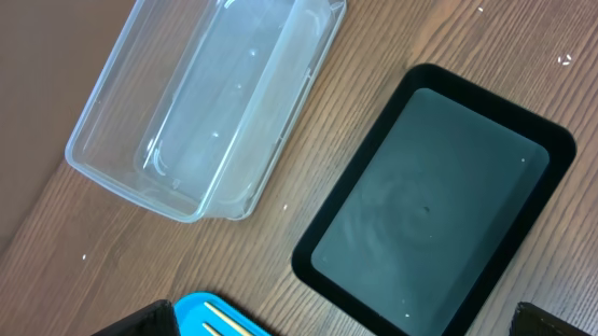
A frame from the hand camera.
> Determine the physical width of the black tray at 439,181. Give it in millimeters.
Close to 201 millimeters.
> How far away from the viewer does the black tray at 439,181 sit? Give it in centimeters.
38.8 centimeters or so.
